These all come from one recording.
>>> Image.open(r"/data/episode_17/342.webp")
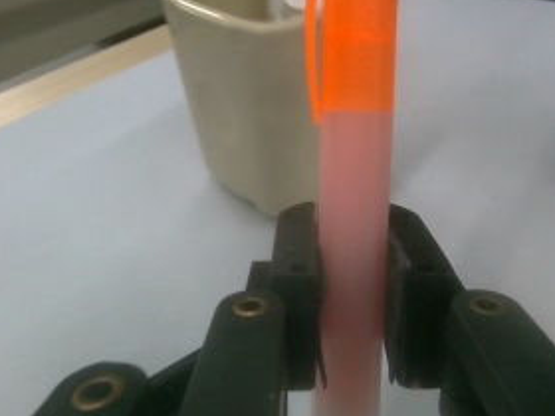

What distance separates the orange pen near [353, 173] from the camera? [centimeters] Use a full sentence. From the look of it, the orange pen near [353, 173] is 7.6 centimetres from the camera.
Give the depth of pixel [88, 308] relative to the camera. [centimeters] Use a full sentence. From where the picture was taken, pixel [88, 308] is about 20.8 centimetres away.
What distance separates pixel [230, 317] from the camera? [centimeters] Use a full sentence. Looking through the camera, pixel [230, 317] is about 6.8 centimetres away.
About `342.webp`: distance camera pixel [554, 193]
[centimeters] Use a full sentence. Along the camera's viewing axis, pixel [554, 193] is 23.5 centimetres out.
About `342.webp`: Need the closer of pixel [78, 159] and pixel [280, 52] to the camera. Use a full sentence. Comparing pixel [78, 159] with pixel [280, 52], the nearer to the camera is pixel [280, 52].
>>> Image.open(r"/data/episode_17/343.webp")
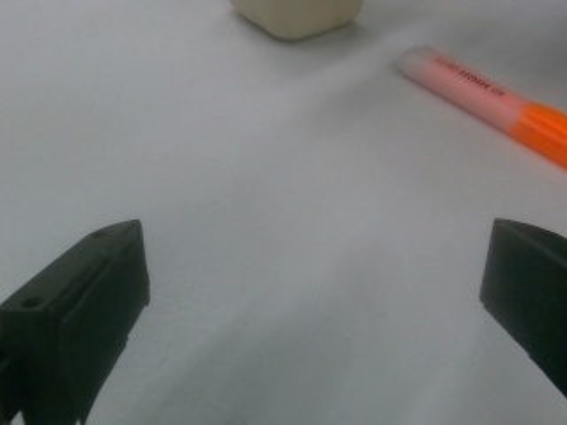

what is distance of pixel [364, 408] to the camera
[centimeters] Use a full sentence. The picture puts pixel [364, 408] at a depth of 12.4 centimetres.
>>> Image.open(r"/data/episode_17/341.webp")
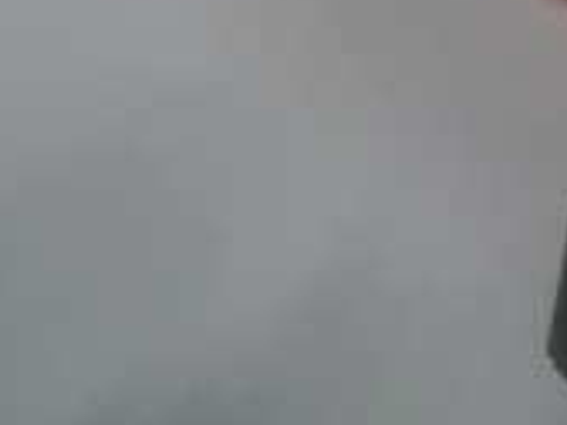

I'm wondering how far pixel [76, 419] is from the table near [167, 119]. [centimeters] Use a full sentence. Between the table near [167, 119] and pixel [76, 419], the distance is 8.2 centimetres.
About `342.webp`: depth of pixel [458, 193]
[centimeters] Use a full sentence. The depth of pixel [458, 193] is 24.1 centimetres.
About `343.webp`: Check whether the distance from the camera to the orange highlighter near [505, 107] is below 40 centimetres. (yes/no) yes
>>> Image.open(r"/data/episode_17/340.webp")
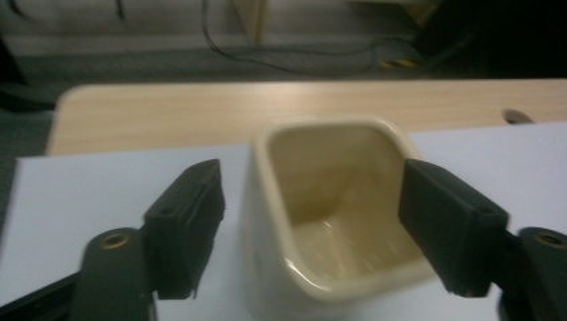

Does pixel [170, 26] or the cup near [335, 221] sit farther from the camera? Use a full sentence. Comparing the cup near [335, 221] and pixel [170, 26], the more distant object is pixel [170, 26].
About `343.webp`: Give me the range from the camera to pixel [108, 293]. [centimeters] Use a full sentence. Looking through the camera, pixel [108, 293] is about 7.1 centimetres away.
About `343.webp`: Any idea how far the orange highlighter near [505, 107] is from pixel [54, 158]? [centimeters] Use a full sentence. Measured point to point, the orange highlighter near [505, 107] and pixel [54, 158] are 23.8 centimetres apart.
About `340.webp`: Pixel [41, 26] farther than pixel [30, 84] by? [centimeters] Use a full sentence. How much farther pixel [41, 26] is than pixel [30, 84] from the camera: 16.9 centimetres.
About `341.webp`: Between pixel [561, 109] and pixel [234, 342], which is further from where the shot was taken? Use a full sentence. Of pixel [234, 342] and pixel [561, 109], the camera is farther from pixel [561, 109].
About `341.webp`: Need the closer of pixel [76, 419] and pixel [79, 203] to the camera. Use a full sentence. Comparing pixel [76, 419] and pixel [79, 203], the smaller distance from the camera belongs to pixel [76, 419].
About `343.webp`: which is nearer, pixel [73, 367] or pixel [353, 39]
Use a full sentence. Of pixel [73, 367] and pixel [353, 39], the one in front from the camera's view is pixel [73, 367].
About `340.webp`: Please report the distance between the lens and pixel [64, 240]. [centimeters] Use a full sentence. The distance from the camera to pixel [64, 240] is 18.9 centimetres.
